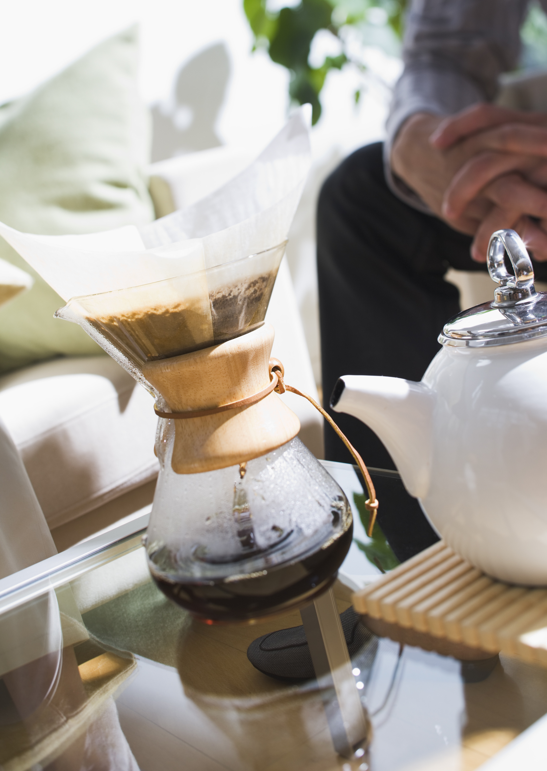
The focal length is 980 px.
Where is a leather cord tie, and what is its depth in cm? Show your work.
Pixel: (282, 389)
Edge pixels: (154, 405), (374, 489)
Apparent size = sqrt((374 - 154)**2 + (489 - 405)**2) = 235 px
Physical size ~ 14.5 cm
Depth = focal length * physical size / apparent size = 980 * 14.5 / 235 = 60.5 cm
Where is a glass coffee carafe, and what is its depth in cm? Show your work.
Pixel: (226, 456)
Edge pixels: (173, 281), (272, 614)
Apparent size = sqrt((272 - 173)**2 + (614 - 281)**2) = 347 px
Physical size ~ 20.1 cm
Depth = focal length * physical size / apparent size = 980 * 20.1 / 347 = 56.8 cm
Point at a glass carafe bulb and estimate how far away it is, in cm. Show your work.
Pixel: (246, 533)
Edge pixels: (146, 550), (351, 516)
Apparent size = sqrt((351 - 146)**2 + (550 - 516)**2) = 208 px
Physical size ~ 11.9 cm
Depth = focal length * physical size / apparent size = 980 * 11.9 / 208 = 56.1 cm
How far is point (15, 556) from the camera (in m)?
0.865
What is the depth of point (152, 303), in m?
0.559
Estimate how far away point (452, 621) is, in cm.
51.4
